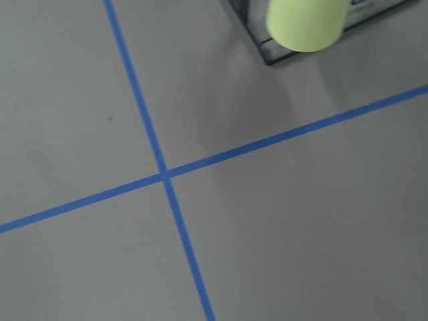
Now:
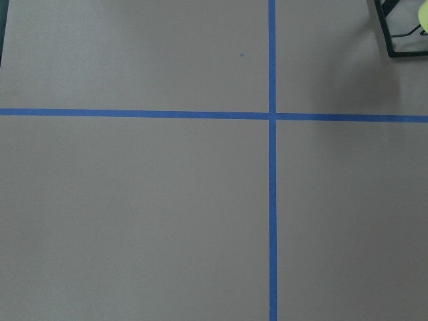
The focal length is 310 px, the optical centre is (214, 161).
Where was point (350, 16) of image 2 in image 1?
[212, 33]
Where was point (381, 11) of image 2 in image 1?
[241, 17]
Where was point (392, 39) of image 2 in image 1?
[264, 44]
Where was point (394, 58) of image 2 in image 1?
[273, 65]
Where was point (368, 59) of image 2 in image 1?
[246, 76]
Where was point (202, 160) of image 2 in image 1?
[108, 249]
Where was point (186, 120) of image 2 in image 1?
[75, 212]
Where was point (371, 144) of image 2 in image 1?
[277, 169]
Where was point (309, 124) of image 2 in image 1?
[205, 170]
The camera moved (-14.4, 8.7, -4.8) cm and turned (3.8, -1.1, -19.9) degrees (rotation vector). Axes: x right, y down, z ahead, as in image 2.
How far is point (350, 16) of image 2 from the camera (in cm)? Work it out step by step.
In image 1: (212, 33)
Lens distortion: small
Corrected for the turn = (212, 33) rotated by (-3.8, 1.1, 19.9) degrees = (257, 64)
Shift in x = 257 - 350 = -93 px
Pixels from centre = 257 - 214 = 43 px
Depth = (focal length · move right - pixels from centre · move ahead) / shift = (310 · (-14.4) - 43 · (-4.8)) / (-93) = (-4464 - (-206.4)) / (-93) = -4257.6 / (-93) = 45.8 cm
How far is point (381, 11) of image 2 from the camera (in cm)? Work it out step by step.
In image 1: (241, 17)
Lens distortion: small
Corrected for the turn = (241, 17) rotated by (-3.8, 1.1, 19.9) degrees = (289, 59)
Shift in x = 289 - 381 = -92 px
Pixels from centre = 289 - 214 = 75 px
Depth = (focal length · move right - pixels from centre · move ahead) / shift = (310 · (-14.4) - 75 · (-4.8)) / (-92) = (-4464 - (-360)) / (-92) = -4104 / (-92) = 44.6 cm
